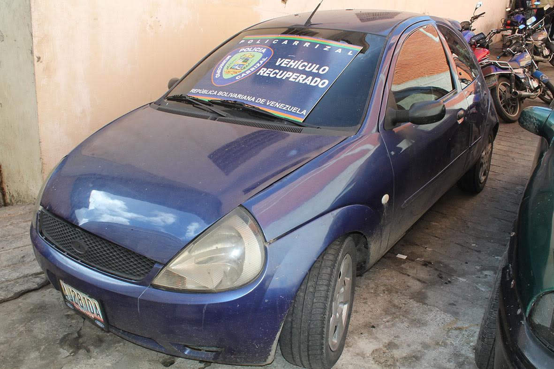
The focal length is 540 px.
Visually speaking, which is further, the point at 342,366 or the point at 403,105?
the point at 403,105

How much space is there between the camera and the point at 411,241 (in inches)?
160

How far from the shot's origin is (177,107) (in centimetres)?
326

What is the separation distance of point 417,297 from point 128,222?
1.88 metres

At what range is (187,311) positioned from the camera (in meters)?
2.10

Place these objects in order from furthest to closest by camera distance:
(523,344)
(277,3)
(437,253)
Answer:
(277,3) → (437,253) → (523,344)

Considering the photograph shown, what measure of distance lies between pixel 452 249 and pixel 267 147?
198cm

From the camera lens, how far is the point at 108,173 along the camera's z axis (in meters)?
2.50

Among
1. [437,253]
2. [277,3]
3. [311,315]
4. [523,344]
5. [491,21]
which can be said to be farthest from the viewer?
[491,21]

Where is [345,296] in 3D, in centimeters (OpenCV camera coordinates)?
(33, 54, 262)

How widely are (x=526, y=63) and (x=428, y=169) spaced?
5767mm

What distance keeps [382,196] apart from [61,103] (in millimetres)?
2649

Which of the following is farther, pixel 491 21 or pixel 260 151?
pixel 491 21

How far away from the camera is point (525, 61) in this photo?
8102 millimetres

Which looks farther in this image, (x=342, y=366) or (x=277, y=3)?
(x=277, y=3)

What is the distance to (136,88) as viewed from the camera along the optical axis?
4.72 m

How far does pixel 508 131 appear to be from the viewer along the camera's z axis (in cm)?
724

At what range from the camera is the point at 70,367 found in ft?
8.33

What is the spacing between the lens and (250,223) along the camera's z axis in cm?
218

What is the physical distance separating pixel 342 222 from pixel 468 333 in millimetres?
1099

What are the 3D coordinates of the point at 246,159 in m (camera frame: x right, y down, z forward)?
(-0.14, -0.12, 2.53)

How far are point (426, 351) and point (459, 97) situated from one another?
6.41 feet

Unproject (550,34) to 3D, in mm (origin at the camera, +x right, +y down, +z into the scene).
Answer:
(6426, -3516, 12688)
